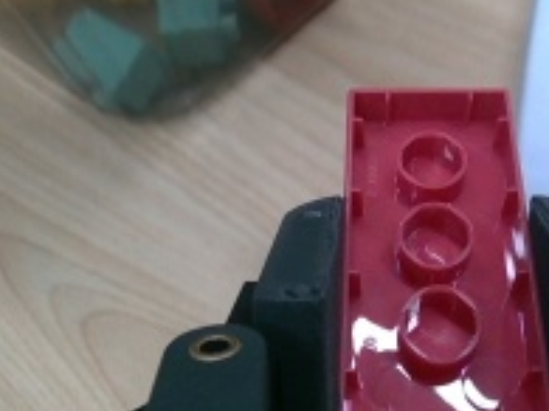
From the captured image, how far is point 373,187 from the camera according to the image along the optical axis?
11.4 centimetres

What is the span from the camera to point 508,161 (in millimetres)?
110

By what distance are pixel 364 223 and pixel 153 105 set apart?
0.123 metres

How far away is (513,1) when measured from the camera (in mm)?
213

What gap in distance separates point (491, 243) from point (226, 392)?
0.182ft

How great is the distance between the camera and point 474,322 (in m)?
0.086

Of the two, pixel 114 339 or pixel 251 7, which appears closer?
pixel 114 339

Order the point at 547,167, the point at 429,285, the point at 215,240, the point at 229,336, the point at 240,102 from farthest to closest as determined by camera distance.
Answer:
the point at 240,102, the point at 215,240, the point at 547,167, the point at 429,285, the point at 229,336

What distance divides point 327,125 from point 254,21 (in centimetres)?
4.2

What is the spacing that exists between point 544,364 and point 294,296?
38mm

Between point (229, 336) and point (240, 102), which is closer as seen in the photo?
point (229, 336)

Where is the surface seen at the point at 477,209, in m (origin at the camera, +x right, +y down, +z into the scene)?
(0.036, 0.001, 0.105)

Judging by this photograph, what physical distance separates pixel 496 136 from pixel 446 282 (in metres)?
0.041

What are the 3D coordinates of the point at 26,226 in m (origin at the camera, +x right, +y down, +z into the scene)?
(-0.074, 0.007, 0.203)

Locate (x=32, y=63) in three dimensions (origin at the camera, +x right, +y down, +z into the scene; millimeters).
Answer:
(-87, -52, 246)

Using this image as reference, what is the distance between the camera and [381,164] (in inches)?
4.67

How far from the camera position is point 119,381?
16.8 cm

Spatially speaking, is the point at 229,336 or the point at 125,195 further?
the point at 125,195

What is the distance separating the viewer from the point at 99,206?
0.201 m

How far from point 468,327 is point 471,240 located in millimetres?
14

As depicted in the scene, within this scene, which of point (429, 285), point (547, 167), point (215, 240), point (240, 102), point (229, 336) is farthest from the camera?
point (240, 102)

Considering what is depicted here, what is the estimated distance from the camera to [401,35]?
21.5cm

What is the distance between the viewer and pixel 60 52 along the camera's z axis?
0.201 meters
